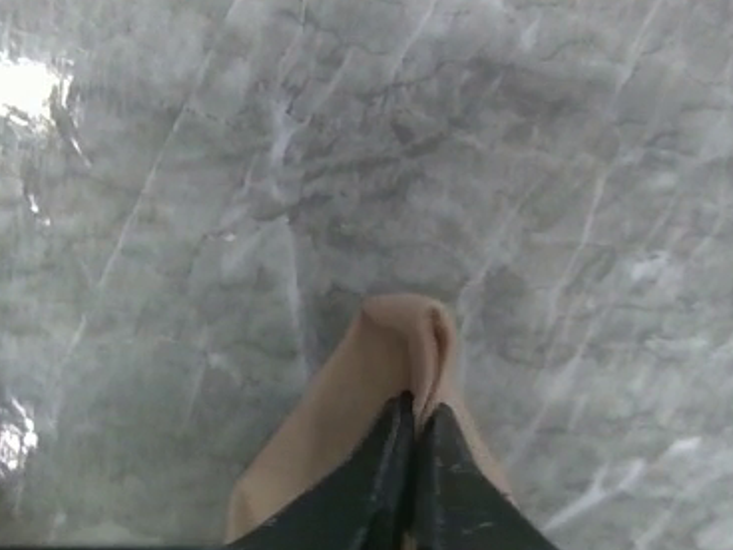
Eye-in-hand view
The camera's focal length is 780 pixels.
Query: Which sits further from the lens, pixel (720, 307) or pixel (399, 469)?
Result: Farther: pixel (720, 307)
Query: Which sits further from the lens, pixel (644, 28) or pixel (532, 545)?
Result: Farther: pixel (644, 28)
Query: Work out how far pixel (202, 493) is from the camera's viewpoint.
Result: Around 148 millimetres.
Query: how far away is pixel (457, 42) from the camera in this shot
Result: I'd say 144 millimetres.
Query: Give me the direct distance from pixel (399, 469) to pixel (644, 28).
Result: Somewhere around 101 millimetres.
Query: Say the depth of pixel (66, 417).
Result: Looks like 140 millimetres.
